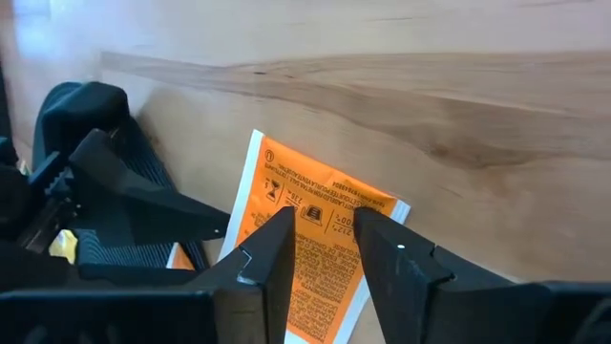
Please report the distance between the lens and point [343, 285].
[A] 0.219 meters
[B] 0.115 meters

B

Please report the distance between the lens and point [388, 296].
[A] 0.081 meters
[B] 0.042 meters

A

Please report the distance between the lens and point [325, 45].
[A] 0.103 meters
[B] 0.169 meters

A

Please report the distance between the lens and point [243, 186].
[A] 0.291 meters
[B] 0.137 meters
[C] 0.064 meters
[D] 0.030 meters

B

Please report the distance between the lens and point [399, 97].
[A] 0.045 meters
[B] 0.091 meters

B

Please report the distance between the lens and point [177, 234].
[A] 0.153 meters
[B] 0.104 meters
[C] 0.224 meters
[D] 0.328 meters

A

